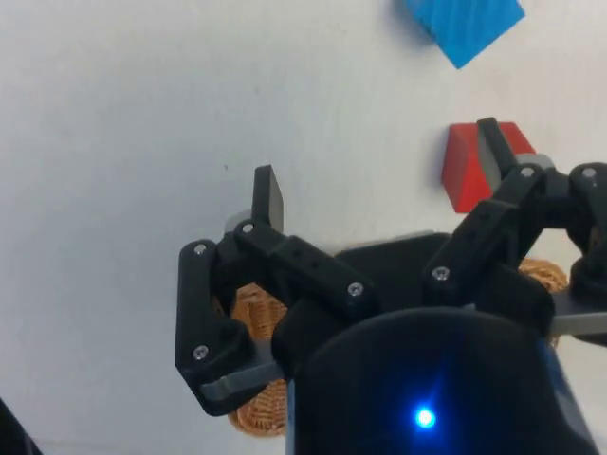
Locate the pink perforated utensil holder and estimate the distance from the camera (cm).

I don't see any pink perforated utensil holder in this image.

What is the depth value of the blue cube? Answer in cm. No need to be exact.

34 cm.

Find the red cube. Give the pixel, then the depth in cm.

<463, 168>, 41 cm

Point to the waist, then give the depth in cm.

I'd need a view that shows the waist, and this one doesn't.

